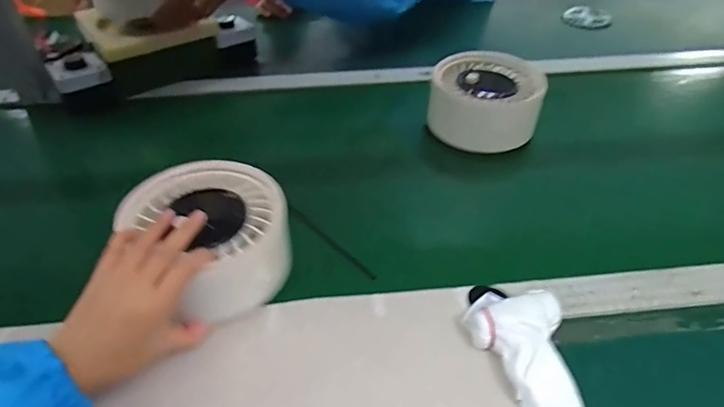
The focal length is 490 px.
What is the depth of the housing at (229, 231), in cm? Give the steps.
Endpoints: (111, 228), (289, 228)
Real size ≈ 16.1 cm
Size in pixels = 289 - 111 = 178 px
Depth = focal length * real size / size in pixels = 490 * 16.1 / 178 = 44.3 cm
